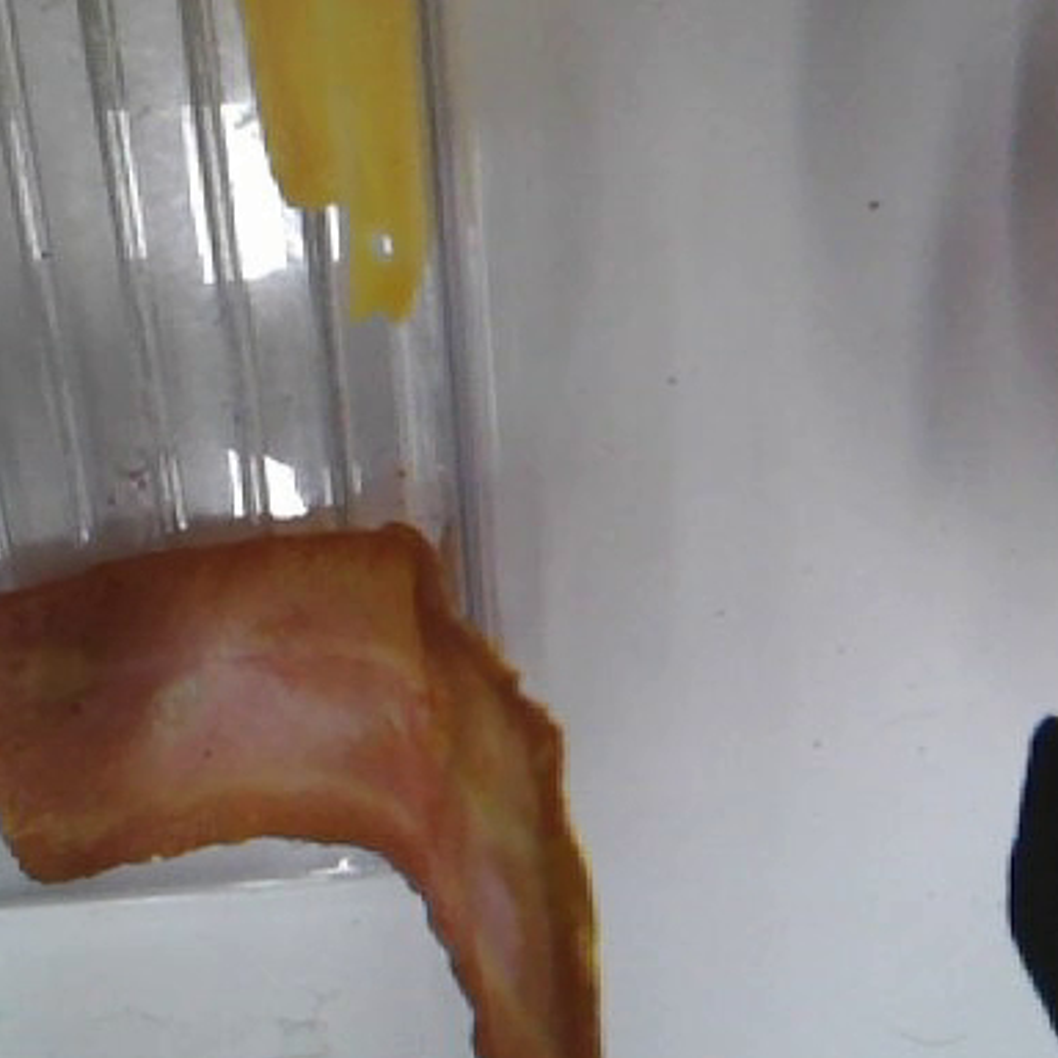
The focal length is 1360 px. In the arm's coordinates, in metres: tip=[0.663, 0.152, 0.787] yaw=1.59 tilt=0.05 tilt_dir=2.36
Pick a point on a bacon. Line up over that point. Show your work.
Bacon: pixel (166, 703)
Going straight down, the gripper lands at: (475, 822)
Gap right in the image ≈ -0.036 m
Gap up in the image ≈ -0.016 m, after correcting for the viewing angle (in raw pixels, the point is above the landing spot)
Image right, in the arm's axes = (cos(yaw), sin(yaw)) = (cos(1.59), sin(1.59)) = (-0.019, 1.000)
Image up, in the arm's axes = (-sin(yaw), cos(yaw)) = (-1.000, -0.019)
Move = gap right · image right + gap up · image up = -0.036 · (-0.019, 1.000) + (-0.016) · (-1.000, -0.019) = (0.017, -0.036) m
New position = tip + move = (0.663, 0.152) + (0.017, -0.036) = (0.680, 0.116) m
Distance to move = √(0.017² + (-0.036)²) = 0.040 m
Lined up before the move (within 0.02 m)? 0.040 ≥ 0.02, so no
